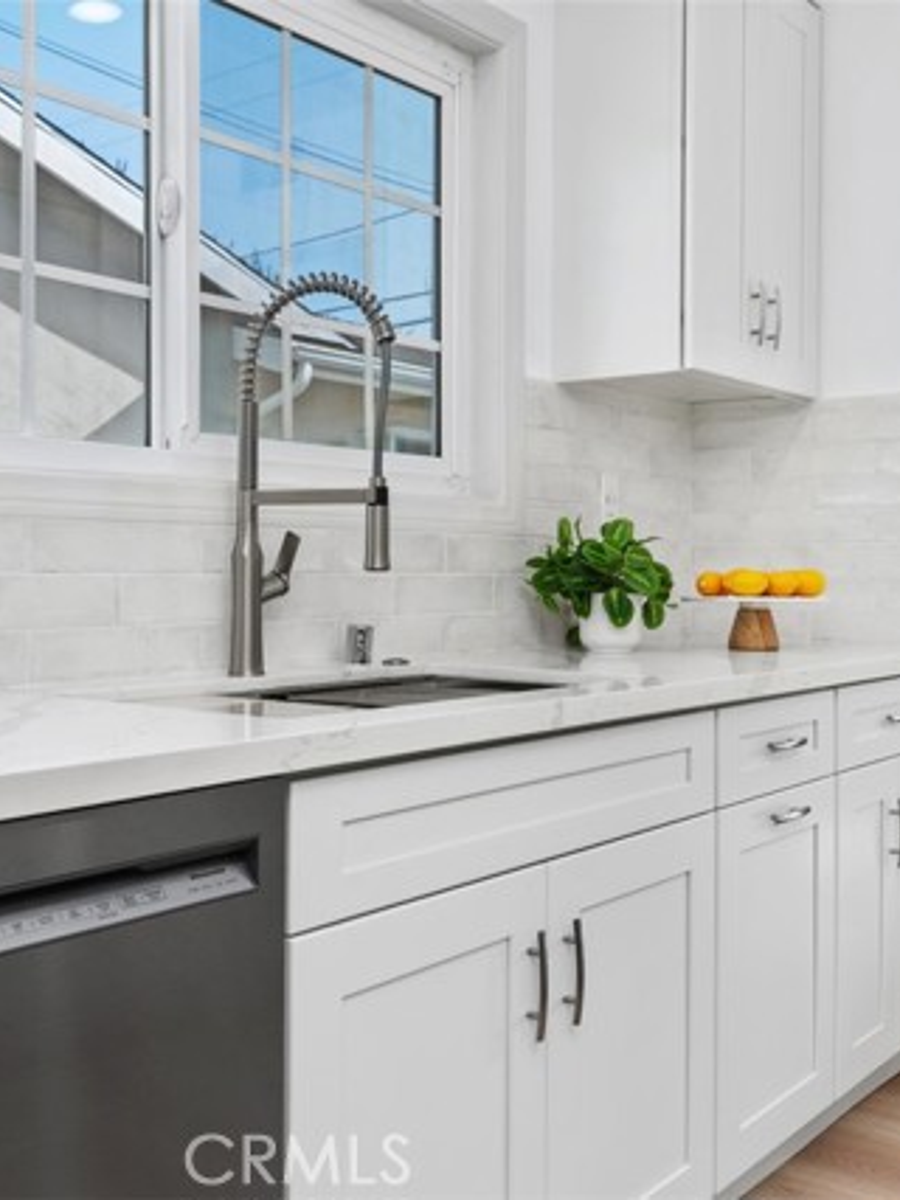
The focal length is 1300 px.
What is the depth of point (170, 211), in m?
2.011
